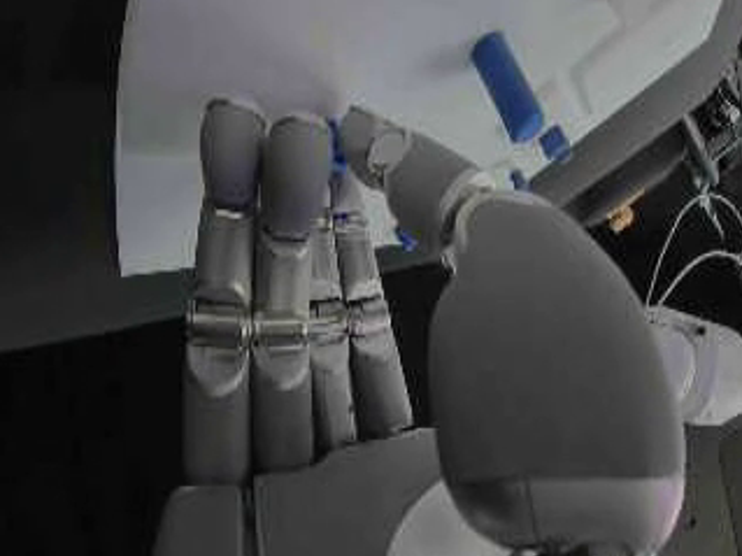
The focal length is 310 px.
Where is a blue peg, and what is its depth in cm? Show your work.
Location: (505, 87)
Endpoints: (481, 35), (534, 141)
Span in the image = √((534 − 481)² + (141 − 35)²) = 119 px
Physical span ≈ 4.3 cm
Distance from the camera = focal length × physical span ÷ span in the image = 310 × 4.3 ÷ 119 = 11.2 cm
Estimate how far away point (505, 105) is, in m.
0.11
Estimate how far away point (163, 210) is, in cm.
11.9
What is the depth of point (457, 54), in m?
0.13
